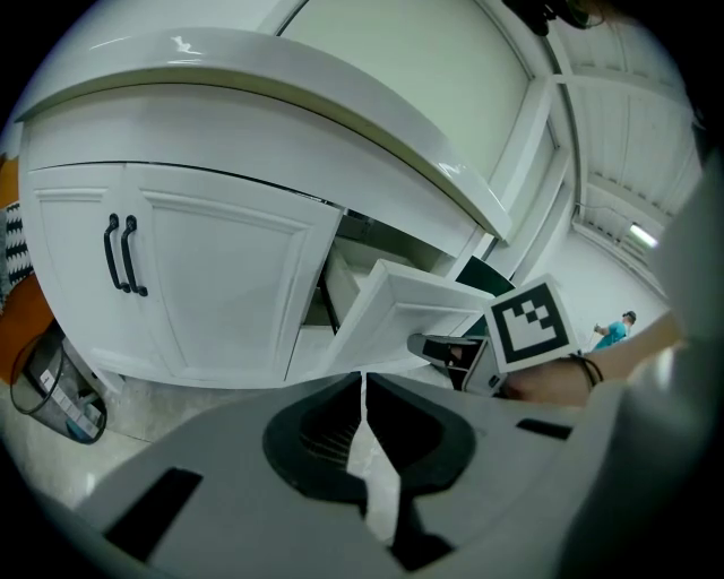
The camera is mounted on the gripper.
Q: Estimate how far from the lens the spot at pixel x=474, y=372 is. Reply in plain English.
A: I'd say 5 inches.
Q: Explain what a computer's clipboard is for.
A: A clipboard temporarily holds text, images or files that you cut or copy so you can paste them elsewhere.
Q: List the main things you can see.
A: White cabinet, black handles, open drawer, gripper, black-and-white marker, wire-rimmed bin, person in teal
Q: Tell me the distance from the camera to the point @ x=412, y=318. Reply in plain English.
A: It's about 8 inches away.
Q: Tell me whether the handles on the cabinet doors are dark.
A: Yes, the handles on the cabinet doors are black.
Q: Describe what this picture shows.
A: A wide-angle view from a gripper shows a white cabinet with black handles and an open drawer, with a hand-held device bearing a black-and-white square marker beside it and a person in a teal shirt in the background.
